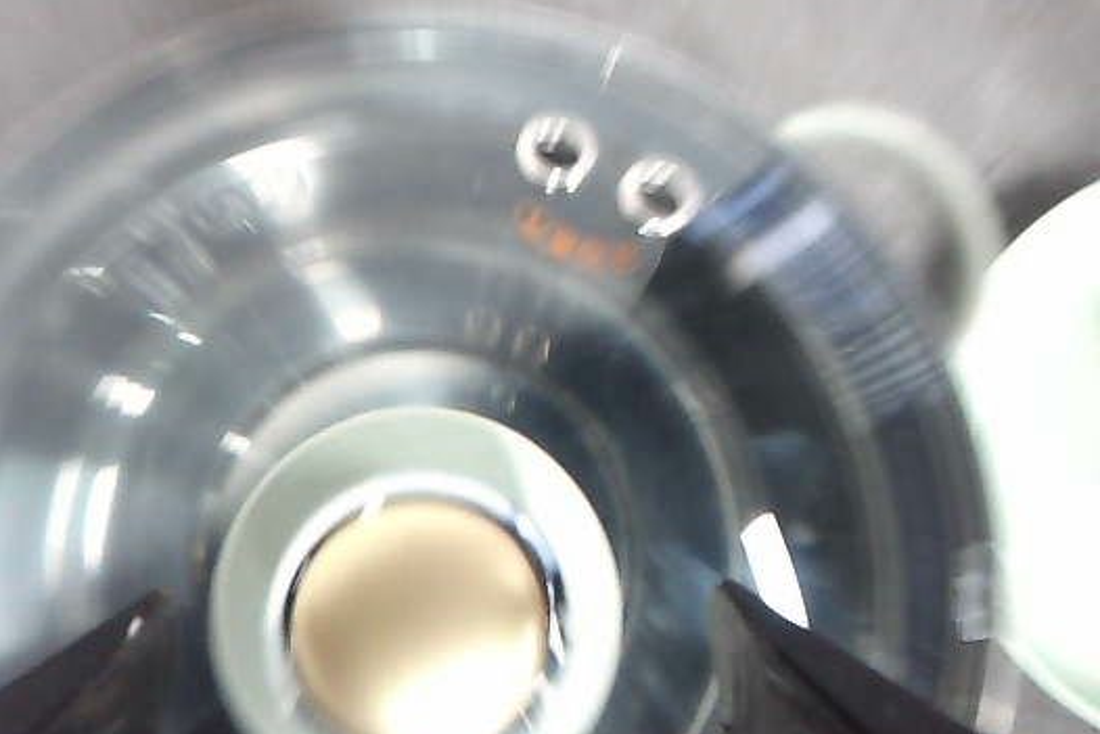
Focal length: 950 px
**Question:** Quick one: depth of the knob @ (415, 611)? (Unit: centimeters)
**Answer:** roughly 14.1 centimeters

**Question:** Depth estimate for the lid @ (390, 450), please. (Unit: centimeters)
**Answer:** roughly 15.2 centimeters

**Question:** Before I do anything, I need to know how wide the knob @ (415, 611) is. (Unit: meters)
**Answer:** roughly 0.038 meters

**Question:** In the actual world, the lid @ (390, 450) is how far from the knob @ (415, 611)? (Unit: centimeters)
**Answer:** roughly 2.6 centimeters

